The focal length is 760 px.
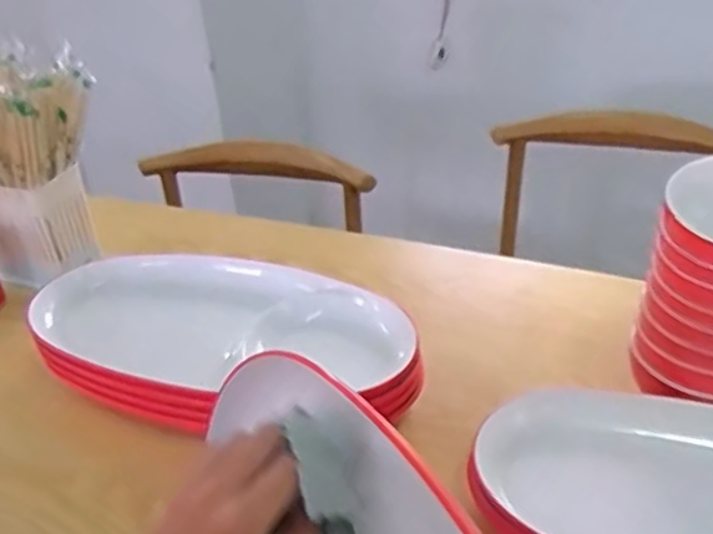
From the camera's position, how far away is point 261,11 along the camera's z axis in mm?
1611

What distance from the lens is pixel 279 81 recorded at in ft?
5.589

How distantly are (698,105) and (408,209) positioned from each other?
64.1 centimetres

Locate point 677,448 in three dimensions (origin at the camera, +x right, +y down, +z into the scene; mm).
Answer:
(224, 128, 533)

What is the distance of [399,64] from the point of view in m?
1.672

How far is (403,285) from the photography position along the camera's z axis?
77.0 centimetres

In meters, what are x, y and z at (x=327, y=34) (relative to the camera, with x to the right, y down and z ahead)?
(-0.063, -0.485, 1.647)

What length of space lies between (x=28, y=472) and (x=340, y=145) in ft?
4.200

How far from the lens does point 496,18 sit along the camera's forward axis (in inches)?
62.58

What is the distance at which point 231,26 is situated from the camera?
1635 mm

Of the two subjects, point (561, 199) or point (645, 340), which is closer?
point (645, 340)

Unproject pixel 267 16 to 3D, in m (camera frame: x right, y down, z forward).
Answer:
(-0.186, -0.513, 1.618)

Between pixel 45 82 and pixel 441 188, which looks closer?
pixel 45 82

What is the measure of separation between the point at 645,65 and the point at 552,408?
48.91 inches

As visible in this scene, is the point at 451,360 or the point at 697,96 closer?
the point at 451,360

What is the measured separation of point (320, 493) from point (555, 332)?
0.387m

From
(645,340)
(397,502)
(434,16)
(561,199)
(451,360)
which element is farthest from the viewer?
(434,16)

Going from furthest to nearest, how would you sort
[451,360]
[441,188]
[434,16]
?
[441,188], [434,16], [451,360]

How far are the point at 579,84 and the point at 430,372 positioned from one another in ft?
3.706

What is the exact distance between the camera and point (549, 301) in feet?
2.477

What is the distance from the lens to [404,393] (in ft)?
1.916

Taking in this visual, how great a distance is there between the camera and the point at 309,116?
68.84 inches

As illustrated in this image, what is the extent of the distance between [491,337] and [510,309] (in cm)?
4.4
